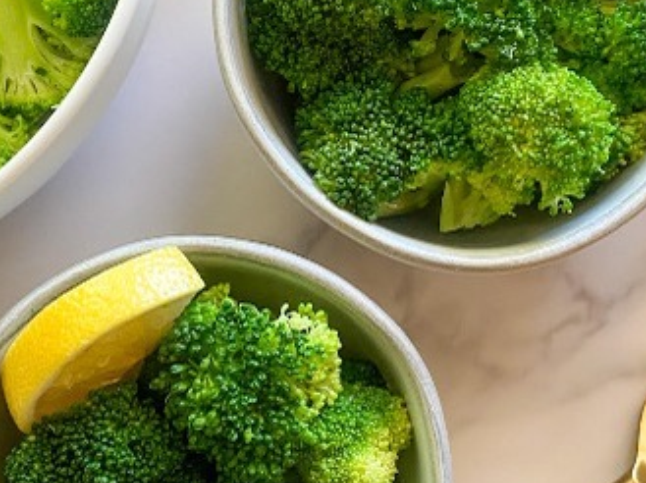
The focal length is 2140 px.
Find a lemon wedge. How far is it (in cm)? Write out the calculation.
Location: (95, 332)
Edge pixels: (8, 401), (187, 262)
Apparent span = √((187 − 8)² + (401 − 262)²) = 227 px
True span ≈ 5.2 cm
Distance = focal length × true span / apparent span = 2140 × 5.2 / 227 = 49.0 cm
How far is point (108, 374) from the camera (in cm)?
50.7
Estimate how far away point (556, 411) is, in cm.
55.9
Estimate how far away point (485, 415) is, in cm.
55.9
